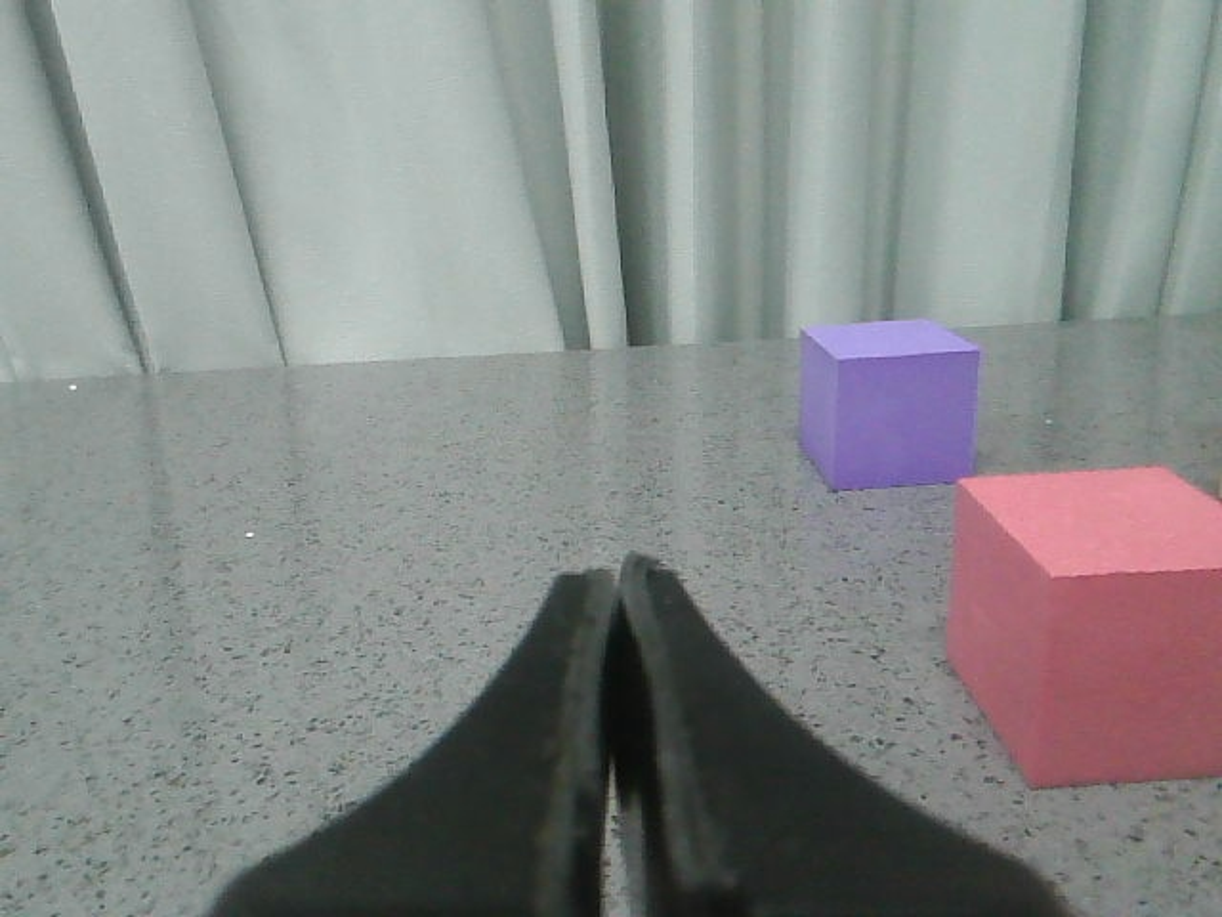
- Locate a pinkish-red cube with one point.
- [1098, 619]
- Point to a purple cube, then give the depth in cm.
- [888, 402], 39.5 cm
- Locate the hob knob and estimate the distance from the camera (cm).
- No hob knob in view, so I can't say.
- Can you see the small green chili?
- no
